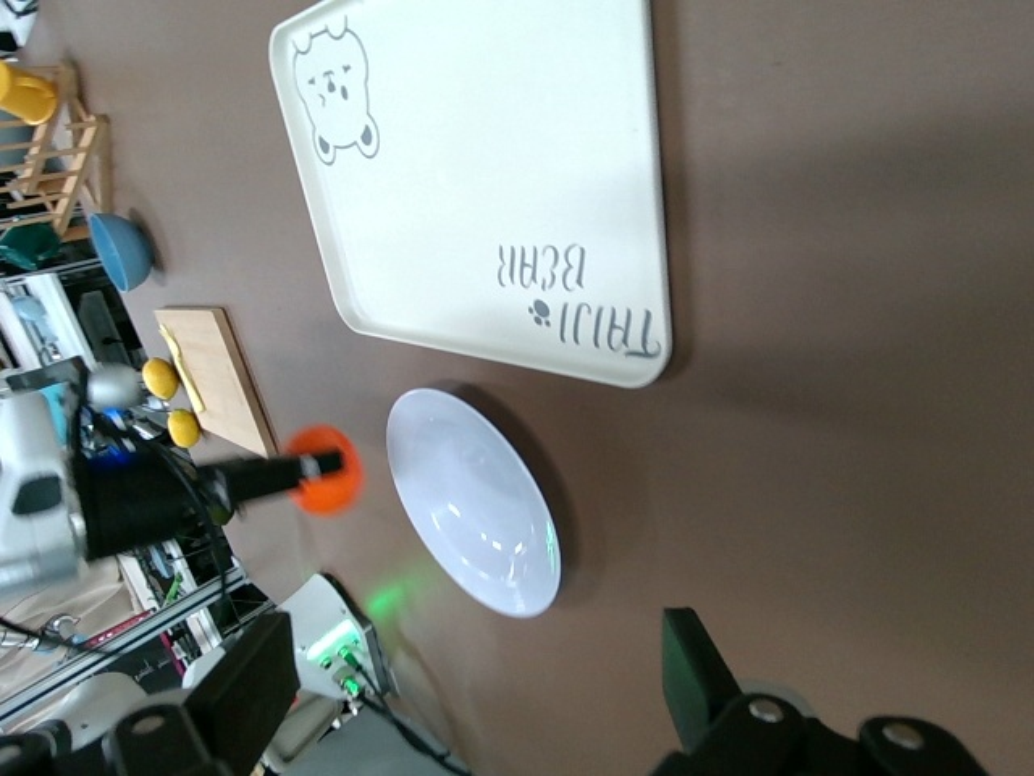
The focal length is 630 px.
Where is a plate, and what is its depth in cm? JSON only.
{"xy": [469, 492], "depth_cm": 57.6}
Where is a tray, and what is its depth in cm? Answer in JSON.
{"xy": [472, 136], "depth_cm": 41.0}
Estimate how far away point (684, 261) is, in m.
0.338
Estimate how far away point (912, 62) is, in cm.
23.6
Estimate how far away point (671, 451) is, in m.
0.396
